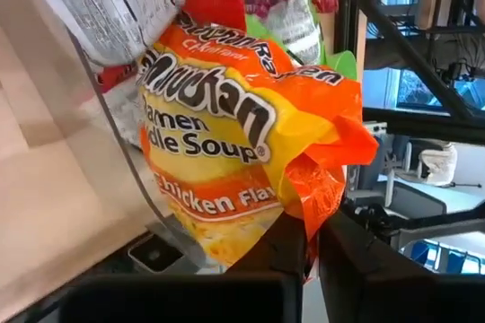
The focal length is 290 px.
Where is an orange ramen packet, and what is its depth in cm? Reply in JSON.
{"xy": [253, 133], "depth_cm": 8.5}
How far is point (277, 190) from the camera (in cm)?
8.7
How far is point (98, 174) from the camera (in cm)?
21.0
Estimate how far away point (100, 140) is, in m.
0.206
